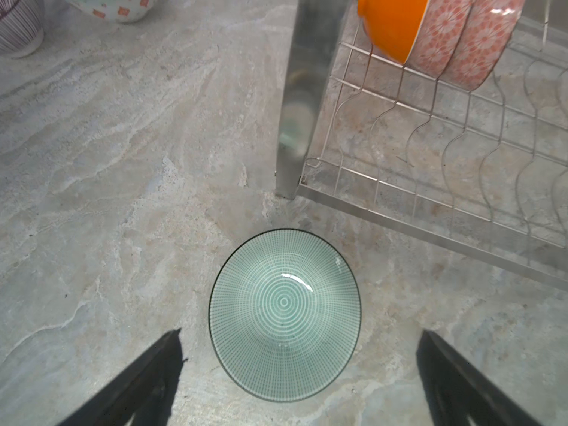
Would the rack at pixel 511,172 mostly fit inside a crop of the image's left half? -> No.
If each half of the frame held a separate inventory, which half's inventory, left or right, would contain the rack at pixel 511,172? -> Right.
